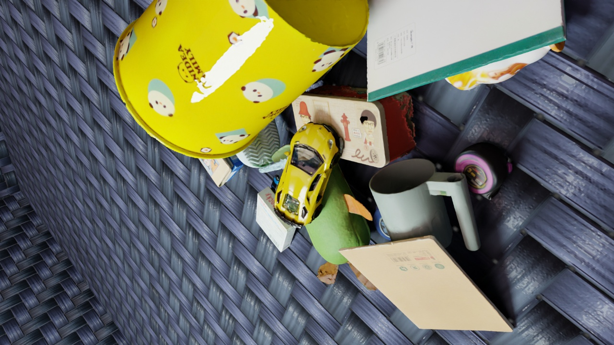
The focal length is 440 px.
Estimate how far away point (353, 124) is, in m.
0.555
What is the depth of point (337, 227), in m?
0.639
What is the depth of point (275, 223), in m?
0.801
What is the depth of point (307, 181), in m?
0.580
